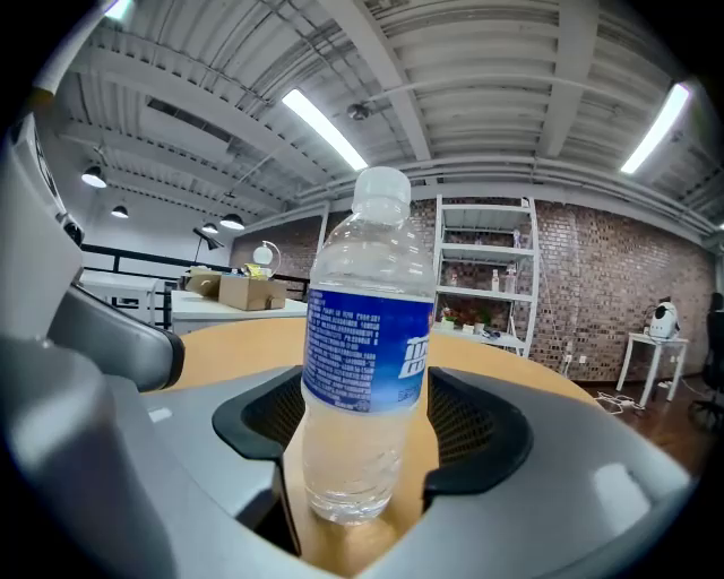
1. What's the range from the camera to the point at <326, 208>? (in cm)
Around 313 cm.
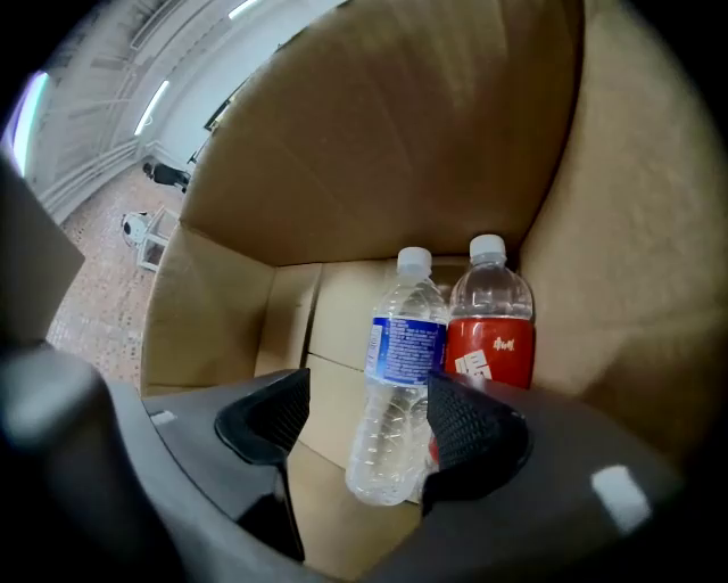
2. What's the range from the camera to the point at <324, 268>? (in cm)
Around 26 cm.
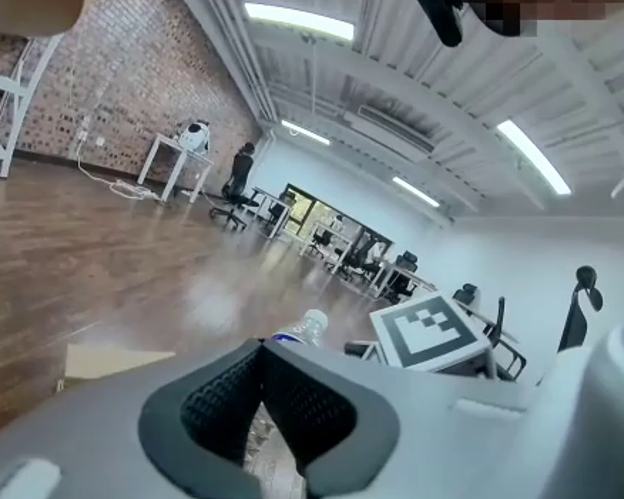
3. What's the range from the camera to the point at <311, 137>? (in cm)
Around 491 cm.
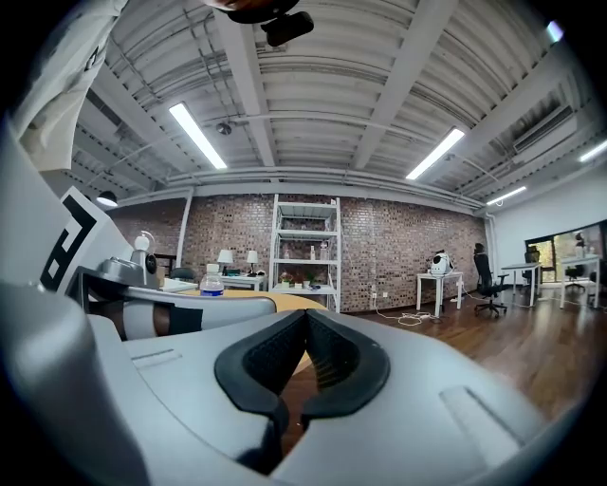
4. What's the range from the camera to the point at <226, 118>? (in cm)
Around 158 cm.
